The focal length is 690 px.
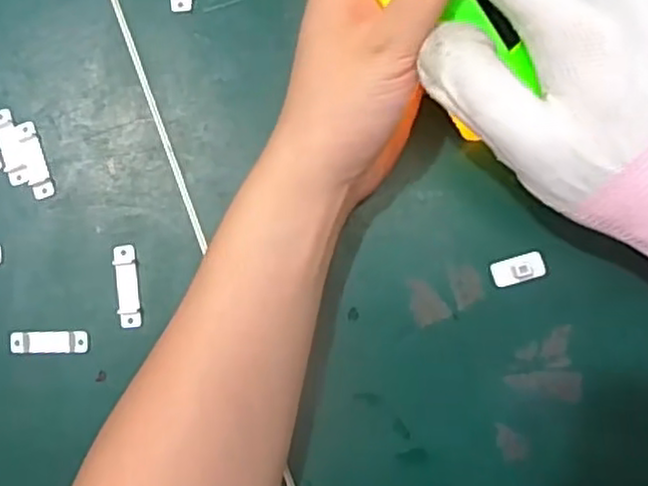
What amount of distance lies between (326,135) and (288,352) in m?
0.085

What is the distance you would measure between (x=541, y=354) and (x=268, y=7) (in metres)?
0.190

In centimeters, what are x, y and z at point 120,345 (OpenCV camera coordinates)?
(-9.3, 4.6, 30.3)

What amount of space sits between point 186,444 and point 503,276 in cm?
14.7

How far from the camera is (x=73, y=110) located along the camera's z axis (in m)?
0.309

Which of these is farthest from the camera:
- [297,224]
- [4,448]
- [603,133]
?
[4,448]

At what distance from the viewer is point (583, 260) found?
0.306 m

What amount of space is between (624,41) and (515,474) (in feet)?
0.565

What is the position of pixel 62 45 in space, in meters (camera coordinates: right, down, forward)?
(-0.125, -0.094, 0.311)

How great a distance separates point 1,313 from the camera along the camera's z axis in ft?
1.001

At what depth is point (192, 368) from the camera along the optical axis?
256 mm

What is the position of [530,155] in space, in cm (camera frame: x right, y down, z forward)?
(6.7, -3.0, 24.8)

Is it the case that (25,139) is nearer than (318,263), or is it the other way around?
(318,263)

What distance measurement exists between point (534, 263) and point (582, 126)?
0.266 ft

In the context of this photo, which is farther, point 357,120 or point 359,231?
point 359,231

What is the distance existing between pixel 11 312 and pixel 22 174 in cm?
6.5

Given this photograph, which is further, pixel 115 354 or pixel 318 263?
pixel 115 354

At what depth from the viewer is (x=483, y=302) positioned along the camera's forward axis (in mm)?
306

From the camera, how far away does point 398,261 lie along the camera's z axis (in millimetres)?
307

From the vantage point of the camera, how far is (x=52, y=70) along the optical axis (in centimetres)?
31.1

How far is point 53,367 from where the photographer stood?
303 millimetres

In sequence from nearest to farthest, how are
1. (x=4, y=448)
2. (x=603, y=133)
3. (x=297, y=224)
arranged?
(x=603, y=133) < (x=297, y=224) < (x=4, y=448)

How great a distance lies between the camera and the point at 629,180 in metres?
0.245
